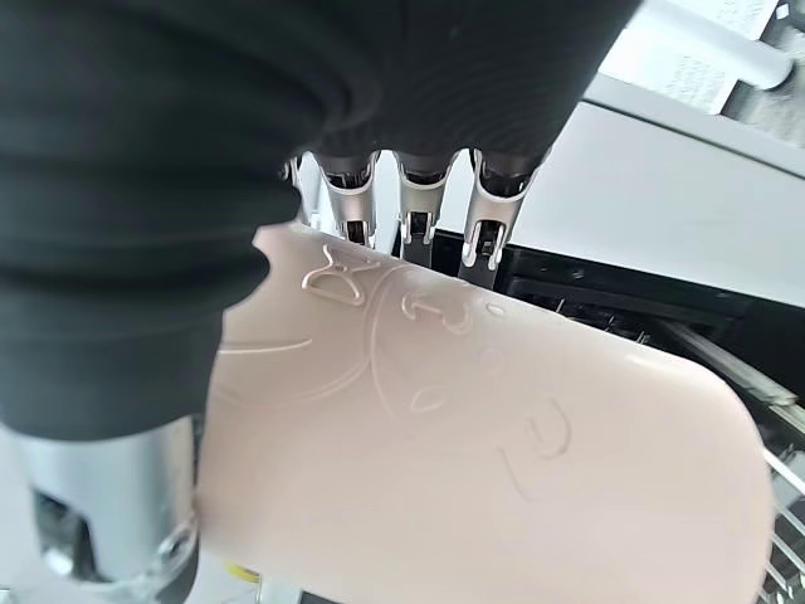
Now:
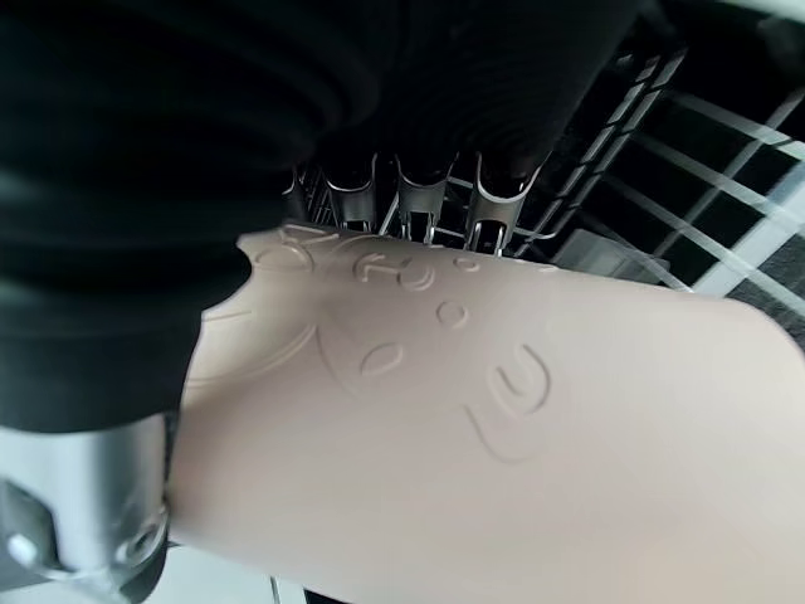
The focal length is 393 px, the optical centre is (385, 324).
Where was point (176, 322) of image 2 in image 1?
on the gripper
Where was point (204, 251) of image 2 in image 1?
on the gripper
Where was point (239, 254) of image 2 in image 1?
on the gripper
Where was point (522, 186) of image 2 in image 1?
on the gripper
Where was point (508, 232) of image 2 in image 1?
on the gripper
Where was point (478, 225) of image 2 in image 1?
on the gripper
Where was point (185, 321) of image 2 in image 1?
on the gripper
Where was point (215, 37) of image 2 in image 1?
on the gripper
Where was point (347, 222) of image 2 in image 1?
on the gripper
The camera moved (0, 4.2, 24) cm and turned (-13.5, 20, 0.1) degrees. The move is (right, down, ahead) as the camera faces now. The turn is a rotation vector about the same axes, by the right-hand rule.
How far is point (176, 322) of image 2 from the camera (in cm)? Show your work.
Match in image 1: it moves with the camera, so can't triangulate
Depth ≈ 5.9 cm
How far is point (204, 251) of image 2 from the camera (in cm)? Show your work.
Match in image 1: it moves with the camera, so can't triangulate
Depth ≈ 5.8 cm
